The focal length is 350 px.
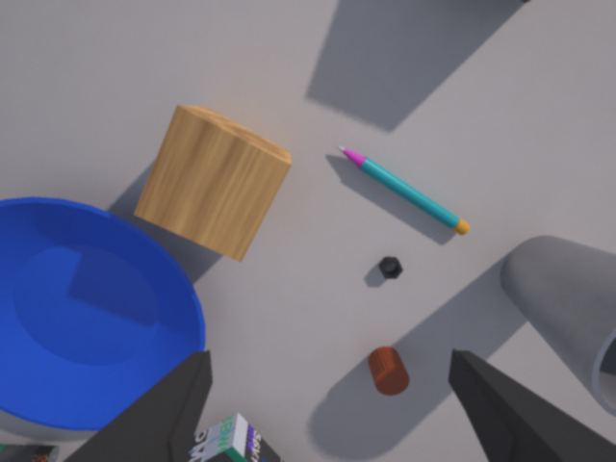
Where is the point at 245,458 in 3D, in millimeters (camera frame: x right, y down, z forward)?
(-43, 156, 237)

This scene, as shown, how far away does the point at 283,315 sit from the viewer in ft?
0.766

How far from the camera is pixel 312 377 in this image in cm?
25.2

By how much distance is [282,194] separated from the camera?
0.206 m

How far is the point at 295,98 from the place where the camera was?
18.9 cm

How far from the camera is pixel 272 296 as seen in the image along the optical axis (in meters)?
0.228

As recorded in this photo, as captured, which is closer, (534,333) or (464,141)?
(464,141)

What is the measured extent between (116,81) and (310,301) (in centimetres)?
16.9

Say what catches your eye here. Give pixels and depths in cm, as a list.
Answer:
- nut (393, 272): 22.4 cm
- battery (28, 452): 24.8 cm
- cap (388, 371): 22.6 cm
- cup (569, 306): 16.8 cm
- block (213, 181): 15.0 cm
- pen (407, 192): 20.1 cm

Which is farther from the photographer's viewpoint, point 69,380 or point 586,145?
point 69,380

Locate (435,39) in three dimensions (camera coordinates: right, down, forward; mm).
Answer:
(68, -101, 183)

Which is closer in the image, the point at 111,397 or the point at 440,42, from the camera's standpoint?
the point at 440,42

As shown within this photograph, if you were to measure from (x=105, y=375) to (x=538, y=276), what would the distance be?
0.279 m

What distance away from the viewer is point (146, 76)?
0.594 ft

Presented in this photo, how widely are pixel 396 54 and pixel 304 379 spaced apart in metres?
0.220

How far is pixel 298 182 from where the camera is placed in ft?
0.670

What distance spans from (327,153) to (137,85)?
10.8 cm

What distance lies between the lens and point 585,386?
0.161 m
